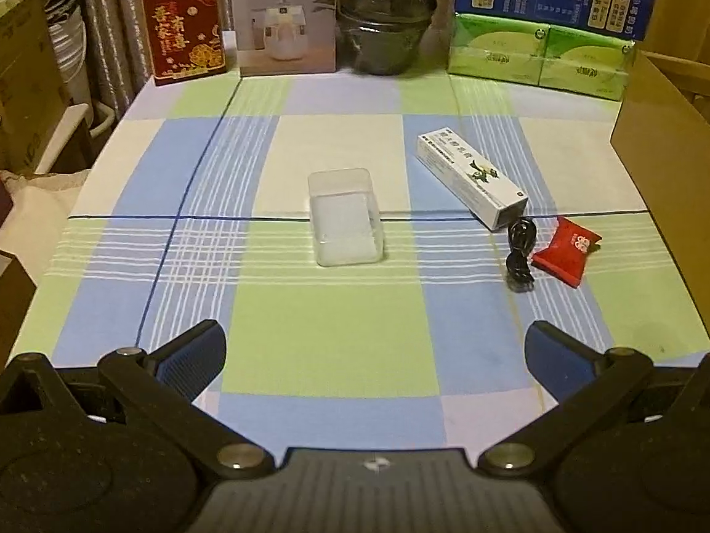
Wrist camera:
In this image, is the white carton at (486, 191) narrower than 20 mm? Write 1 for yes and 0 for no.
0
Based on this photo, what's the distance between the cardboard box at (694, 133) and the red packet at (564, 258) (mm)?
166 mm.
